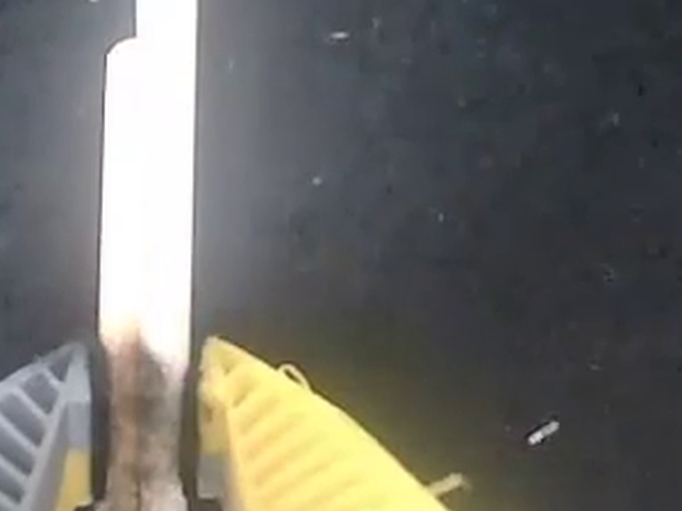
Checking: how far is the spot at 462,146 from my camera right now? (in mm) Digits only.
136

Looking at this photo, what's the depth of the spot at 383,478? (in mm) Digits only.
108

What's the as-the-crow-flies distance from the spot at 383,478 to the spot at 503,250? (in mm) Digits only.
45

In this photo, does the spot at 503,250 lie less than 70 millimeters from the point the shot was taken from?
Nope

